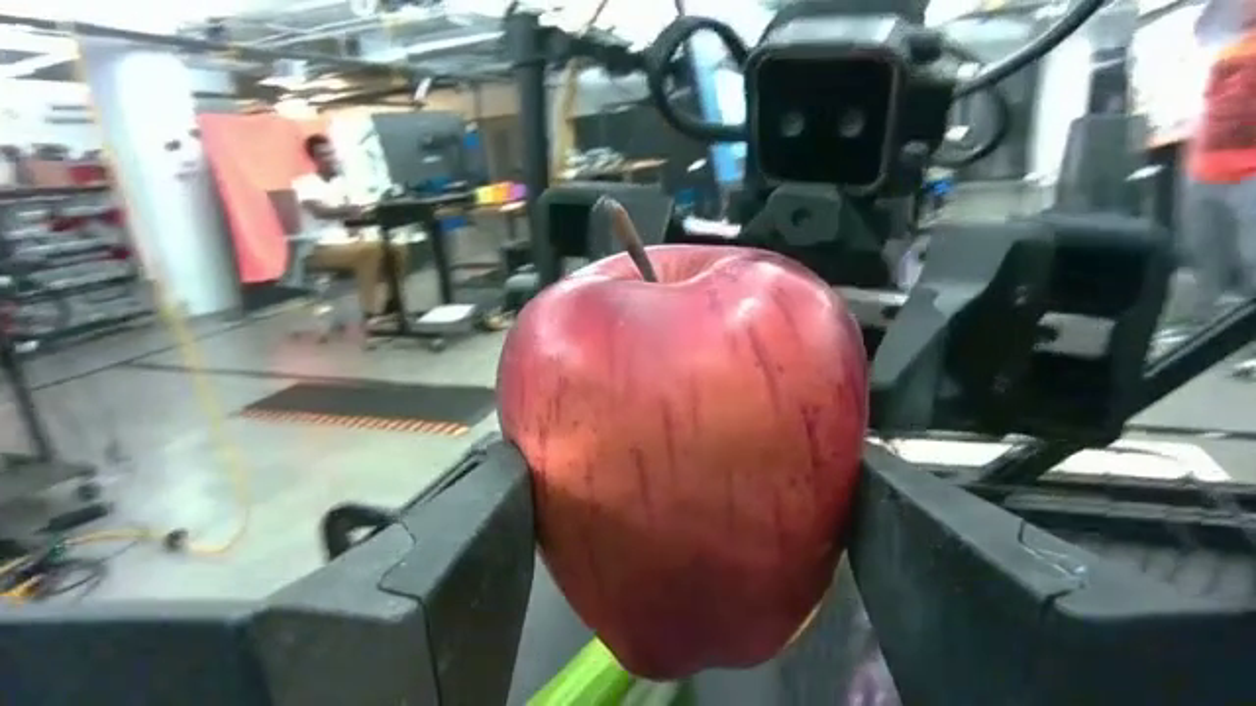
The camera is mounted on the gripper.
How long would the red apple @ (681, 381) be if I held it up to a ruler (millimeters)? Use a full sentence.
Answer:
From one end to the other, the red apple @ (681, 381) is roughly 71 mm.
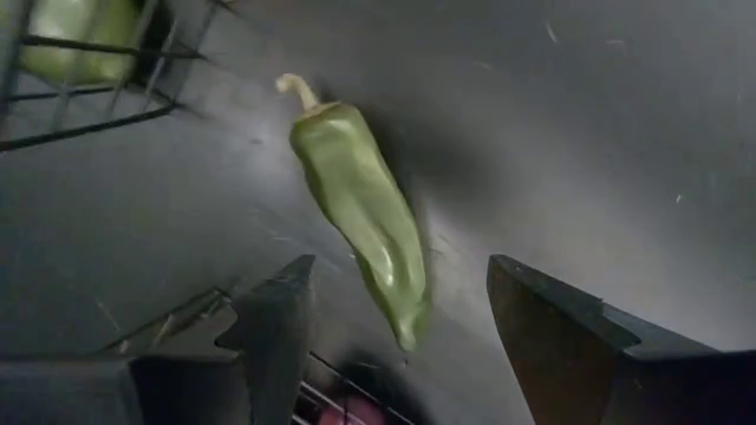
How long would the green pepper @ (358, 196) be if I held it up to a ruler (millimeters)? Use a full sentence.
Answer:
From one end to the other, the green pepper @ (358, 196) is roughly 144 mm.
